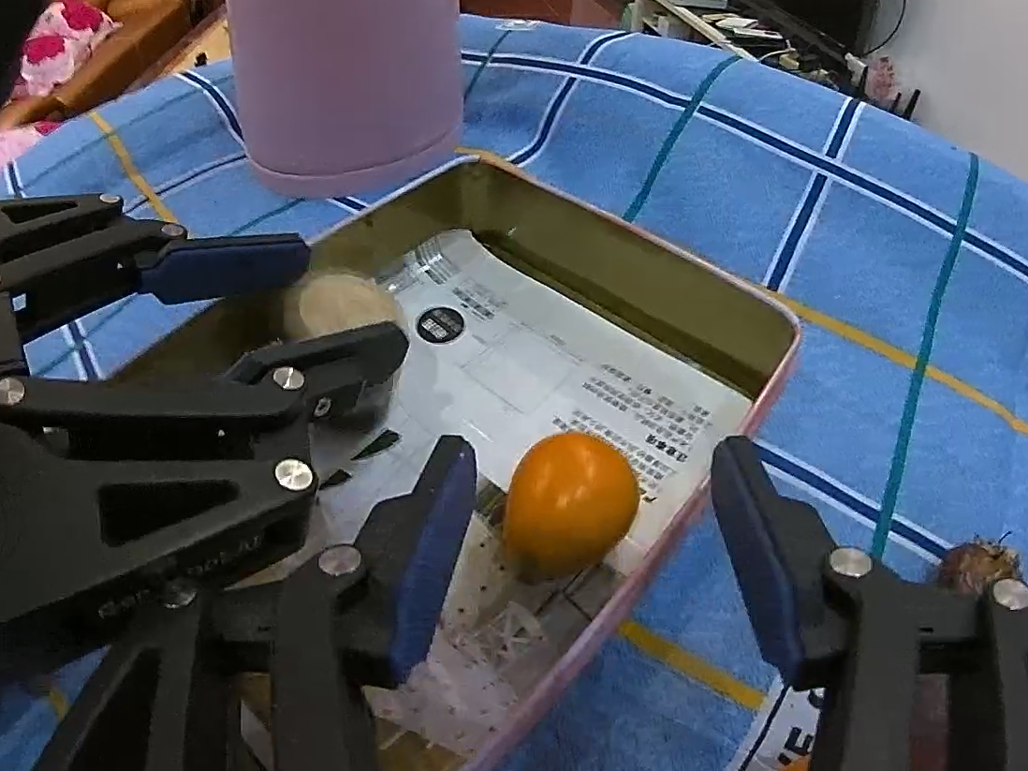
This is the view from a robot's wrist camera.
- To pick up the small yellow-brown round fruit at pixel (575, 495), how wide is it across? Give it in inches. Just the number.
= 1.3
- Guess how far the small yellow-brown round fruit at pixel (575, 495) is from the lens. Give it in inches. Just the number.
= 5.2
